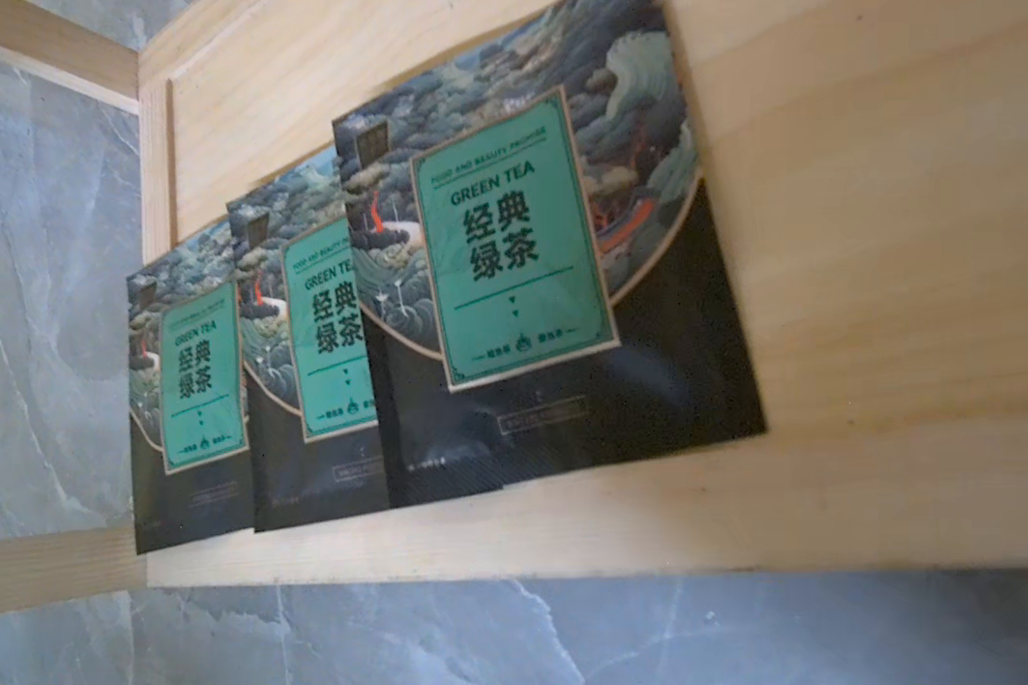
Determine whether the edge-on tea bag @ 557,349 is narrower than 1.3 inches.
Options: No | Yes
No
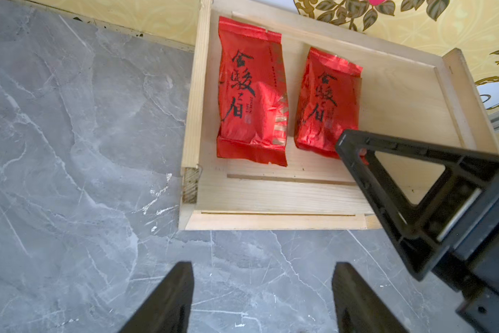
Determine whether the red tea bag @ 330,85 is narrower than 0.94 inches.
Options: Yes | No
No
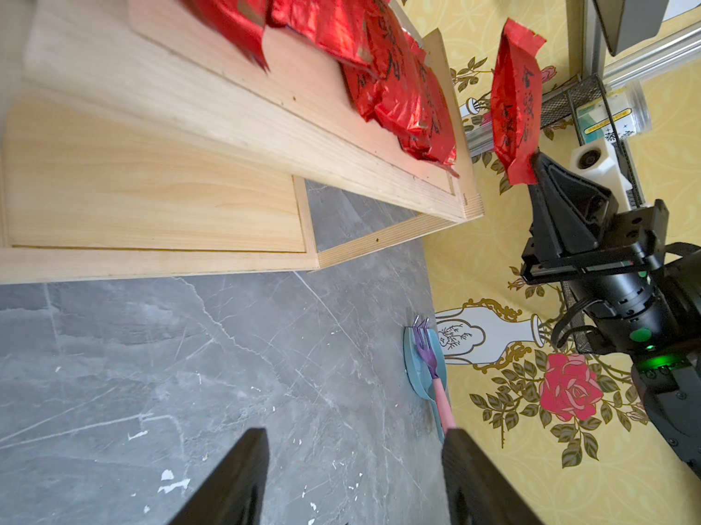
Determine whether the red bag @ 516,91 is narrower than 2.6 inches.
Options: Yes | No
Yes
